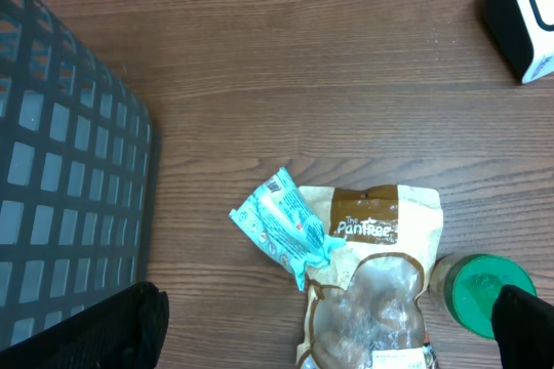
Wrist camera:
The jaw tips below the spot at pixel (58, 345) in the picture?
No
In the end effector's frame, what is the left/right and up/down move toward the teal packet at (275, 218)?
Left 0.045 m and down 0.105 m
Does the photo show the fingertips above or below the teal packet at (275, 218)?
Below
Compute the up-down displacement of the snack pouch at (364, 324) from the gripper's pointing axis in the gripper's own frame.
Down 0.183 m
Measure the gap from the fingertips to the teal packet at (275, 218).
Approximately 0.244 m
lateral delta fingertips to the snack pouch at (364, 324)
Right 0.041 m
